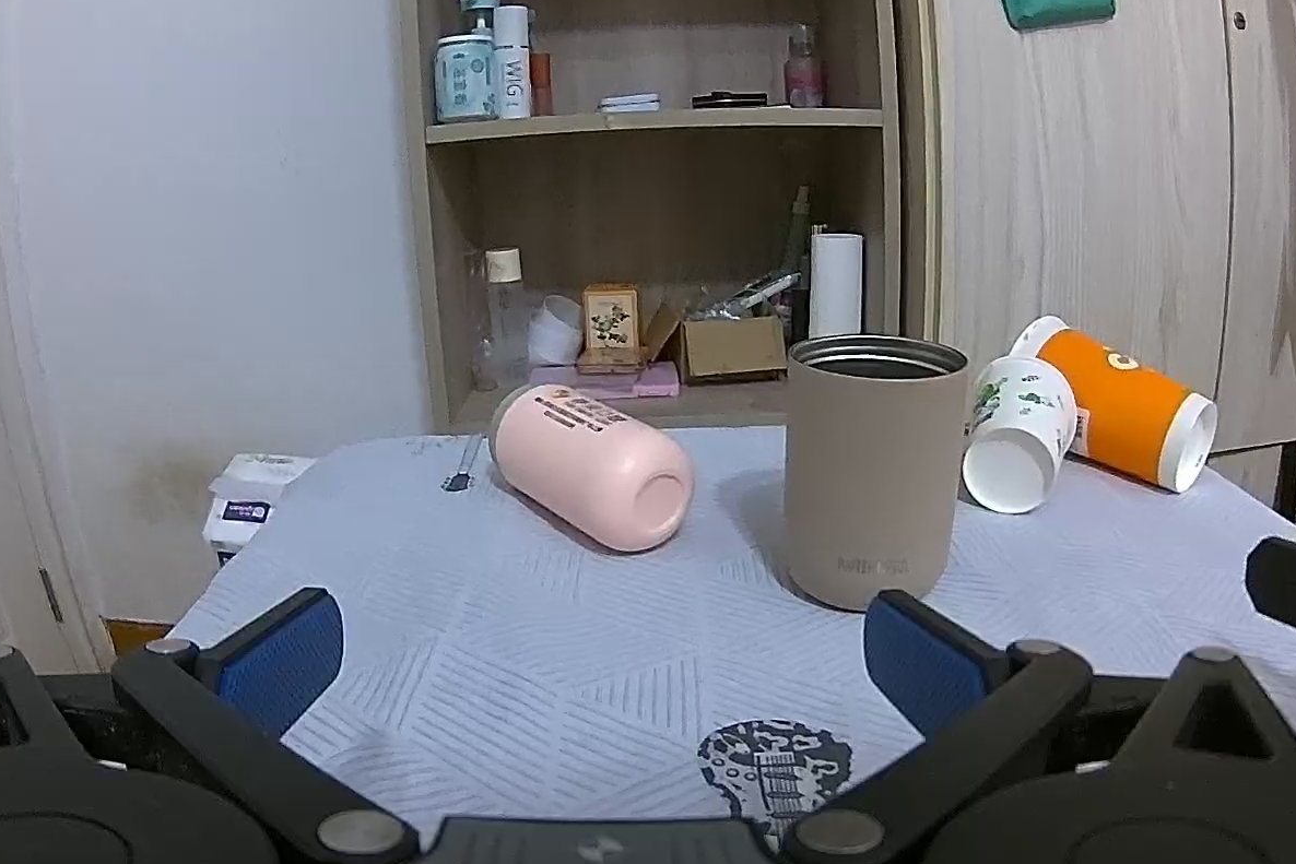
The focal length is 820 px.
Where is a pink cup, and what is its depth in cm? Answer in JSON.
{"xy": [593, 470], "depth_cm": 37.8}
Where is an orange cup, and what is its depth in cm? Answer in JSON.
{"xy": [1127, 410], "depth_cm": 41.8}
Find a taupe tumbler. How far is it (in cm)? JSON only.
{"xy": [872, 470], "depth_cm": 30.2}
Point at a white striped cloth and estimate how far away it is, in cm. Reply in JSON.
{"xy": [586, 639], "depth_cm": 32.0}
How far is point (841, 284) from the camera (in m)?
0.867
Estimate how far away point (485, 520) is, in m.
0.434
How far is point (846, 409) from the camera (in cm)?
30.0
